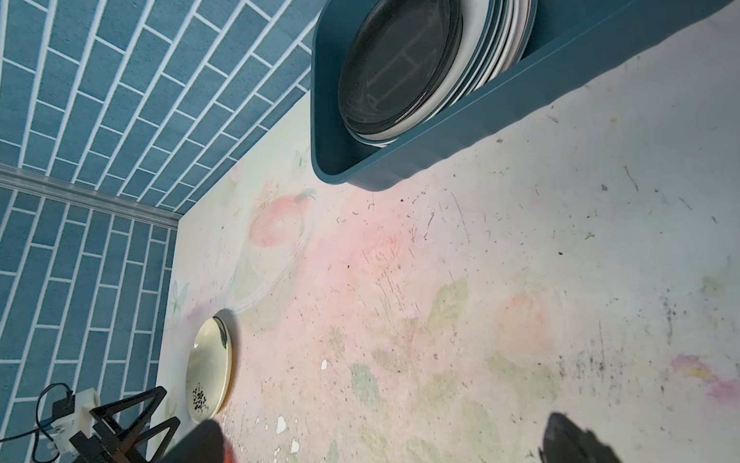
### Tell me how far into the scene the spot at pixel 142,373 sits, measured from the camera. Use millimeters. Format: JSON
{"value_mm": 743}

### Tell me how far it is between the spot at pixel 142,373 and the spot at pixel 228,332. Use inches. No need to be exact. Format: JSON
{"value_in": 16}

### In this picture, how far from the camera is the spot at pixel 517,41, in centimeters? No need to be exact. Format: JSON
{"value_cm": 26}

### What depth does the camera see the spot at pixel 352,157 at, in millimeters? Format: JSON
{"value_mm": 370}

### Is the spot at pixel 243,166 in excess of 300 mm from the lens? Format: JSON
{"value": true}

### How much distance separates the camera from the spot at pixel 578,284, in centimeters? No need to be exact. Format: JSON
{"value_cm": 22}

